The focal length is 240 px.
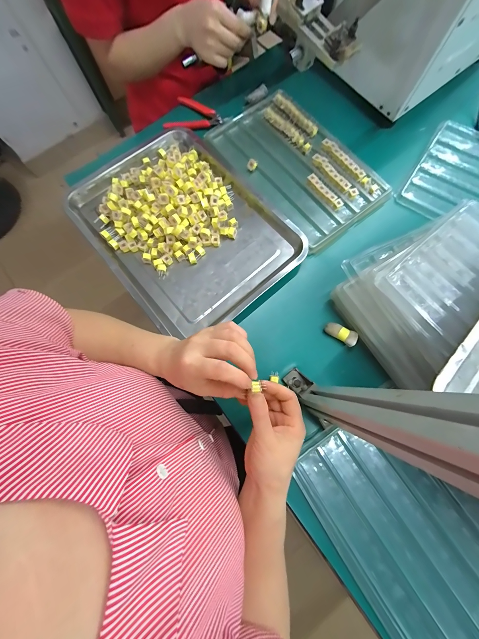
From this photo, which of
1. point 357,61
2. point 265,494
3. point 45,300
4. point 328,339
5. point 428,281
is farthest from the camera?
point 357,61

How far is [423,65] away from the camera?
1.284 feet

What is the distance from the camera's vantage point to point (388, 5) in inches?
14.82

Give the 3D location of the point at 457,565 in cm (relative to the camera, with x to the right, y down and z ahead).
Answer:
(27.6, 31.1, 30.7)

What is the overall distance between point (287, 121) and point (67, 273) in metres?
1.405

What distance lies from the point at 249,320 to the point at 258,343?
4.3cm

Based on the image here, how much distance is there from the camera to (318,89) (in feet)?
1.732

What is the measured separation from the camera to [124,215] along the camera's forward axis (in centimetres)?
42.2

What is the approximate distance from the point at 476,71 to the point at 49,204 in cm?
163.2

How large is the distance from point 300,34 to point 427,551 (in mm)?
743

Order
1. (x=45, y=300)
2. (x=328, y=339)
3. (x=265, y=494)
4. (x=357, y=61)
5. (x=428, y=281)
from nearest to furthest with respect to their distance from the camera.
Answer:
(x=265, y=494), (x=45, y=300), (x=428, y=281), (x=328, y=339), (x=357, y=61)

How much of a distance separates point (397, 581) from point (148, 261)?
22.70 inches

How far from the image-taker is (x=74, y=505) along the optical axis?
15.2 centimetres

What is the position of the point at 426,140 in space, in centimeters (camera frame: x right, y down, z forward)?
(37.7, -36.2, 49.0)

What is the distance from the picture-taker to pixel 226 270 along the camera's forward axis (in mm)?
431

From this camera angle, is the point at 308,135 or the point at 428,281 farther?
the point at 308,135

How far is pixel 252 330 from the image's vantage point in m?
0.410

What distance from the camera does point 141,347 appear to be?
0.311 meters

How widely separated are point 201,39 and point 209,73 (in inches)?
7.37

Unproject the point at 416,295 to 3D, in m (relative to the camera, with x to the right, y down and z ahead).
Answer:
(0.230, -0.031, 0.316)

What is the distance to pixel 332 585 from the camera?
3.045 ft

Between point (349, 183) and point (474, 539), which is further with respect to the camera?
point (349, 183)
